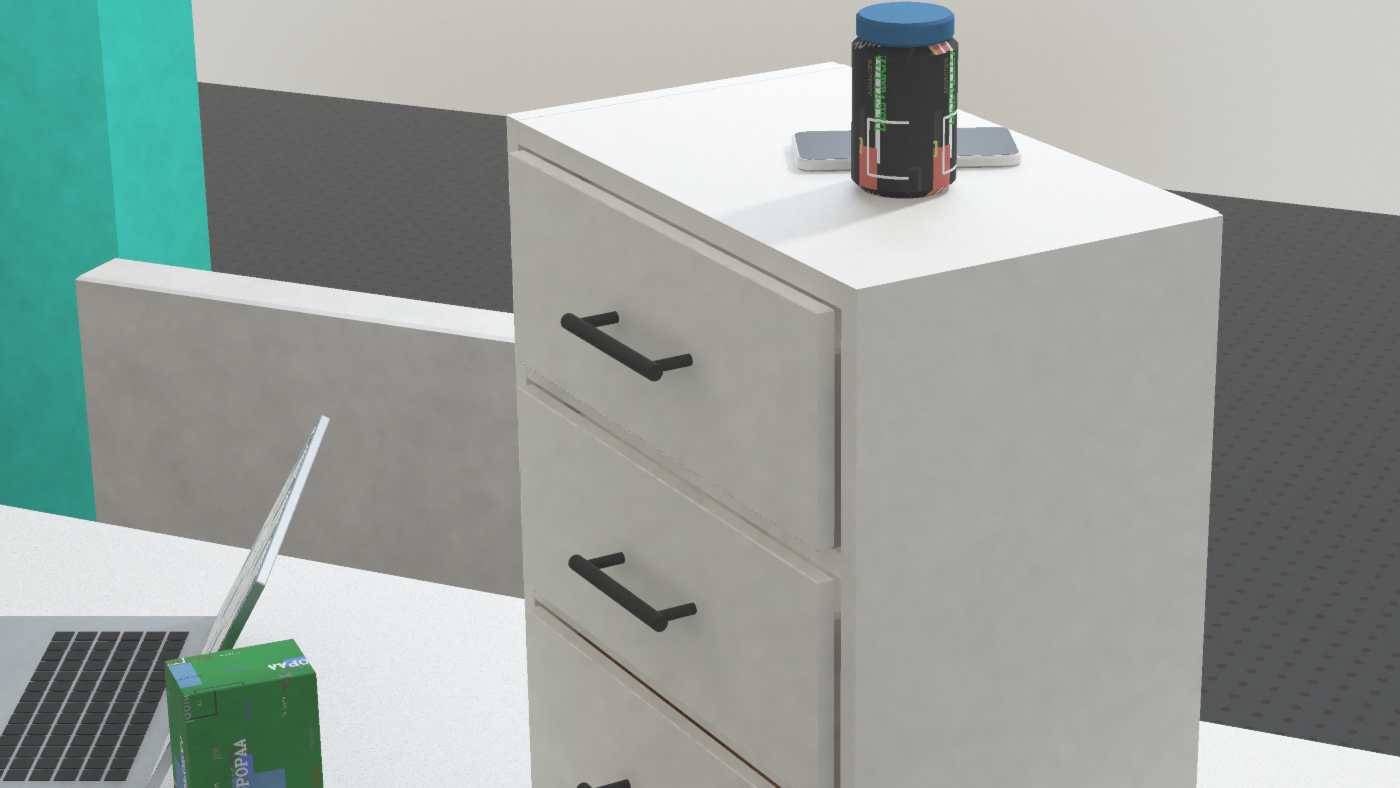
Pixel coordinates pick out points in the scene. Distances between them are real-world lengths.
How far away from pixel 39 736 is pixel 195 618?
9.20 inches

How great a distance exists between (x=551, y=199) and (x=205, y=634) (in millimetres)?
673

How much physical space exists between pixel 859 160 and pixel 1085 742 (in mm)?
394

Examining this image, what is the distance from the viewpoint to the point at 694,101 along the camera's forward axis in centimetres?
215.6

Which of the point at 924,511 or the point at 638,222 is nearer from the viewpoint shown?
the point at 924,511

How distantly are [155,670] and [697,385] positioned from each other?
2.465ft

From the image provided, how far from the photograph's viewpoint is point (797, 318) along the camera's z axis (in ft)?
5.936

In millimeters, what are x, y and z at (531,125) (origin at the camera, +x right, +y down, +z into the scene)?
(-114, -182, 2104)

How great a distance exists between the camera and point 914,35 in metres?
1.894

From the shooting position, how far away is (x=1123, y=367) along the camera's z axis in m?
1.886

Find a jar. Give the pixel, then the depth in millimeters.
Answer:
(904, 100), 1905 millimeters

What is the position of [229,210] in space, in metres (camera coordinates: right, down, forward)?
(-0.995, -0.388, 6.584)

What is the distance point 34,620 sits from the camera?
259.7 centimetres

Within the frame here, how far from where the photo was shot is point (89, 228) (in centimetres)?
479.1

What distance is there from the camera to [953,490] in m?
1.848

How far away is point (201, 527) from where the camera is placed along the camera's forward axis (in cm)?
360.9

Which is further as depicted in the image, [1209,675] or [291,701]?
[1209,675]

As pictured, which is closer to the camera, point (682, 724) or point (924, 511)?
point (924, 511)
